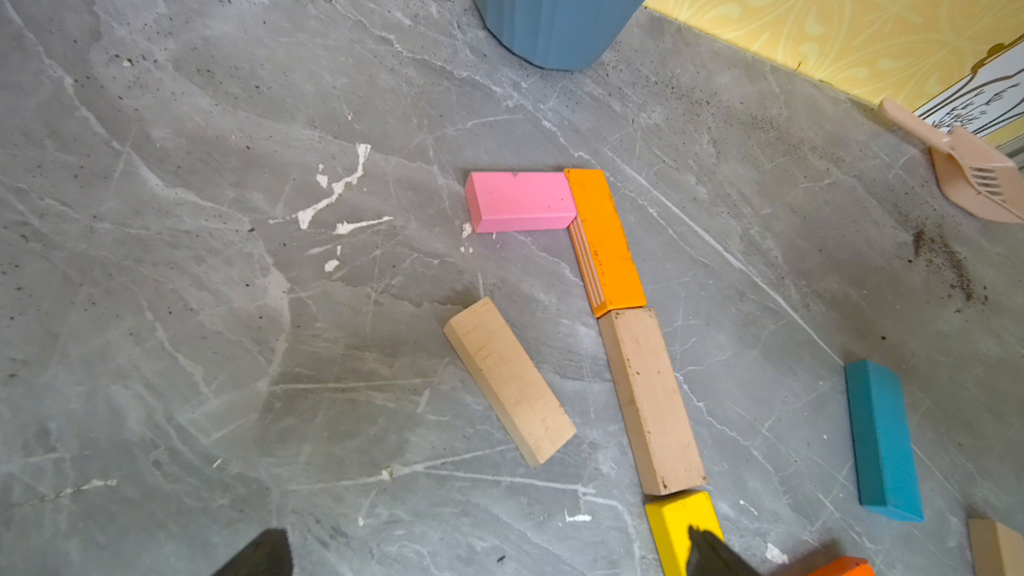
Let me know the length of the orange block at 613,284. Report lengths in centimetres. No need to be exact. Just the number.
Answer: 8
How wide should I open the fingers to get around the pink block at 515,201? Report lengths in centimetres. No need to be exact. Just the number.
Answer: 3
Work out how far the yellow block at 681,512 is from the camera's viewpoint. Report lengths in centimetres. No need to be exact. Just the number.
Answer: 19
